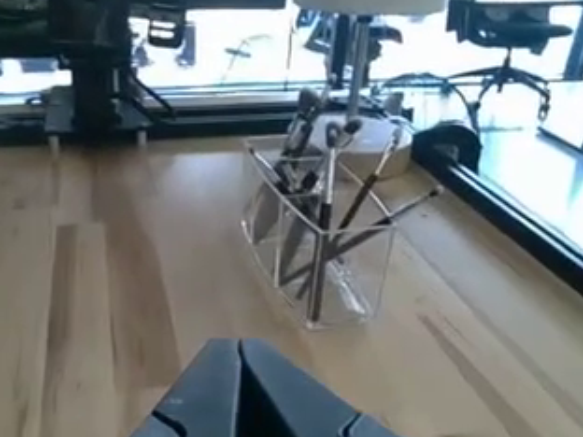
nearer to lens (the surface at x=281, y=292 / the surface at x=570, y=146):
surface at x=281, y=292
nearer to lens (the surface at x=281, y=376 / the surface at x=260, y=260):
surface at x=281, y=376
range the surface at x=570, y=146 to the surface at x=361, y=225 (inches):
138.9
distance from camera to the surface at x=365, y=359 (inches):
16.2
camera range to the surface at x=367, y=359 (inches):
16.2
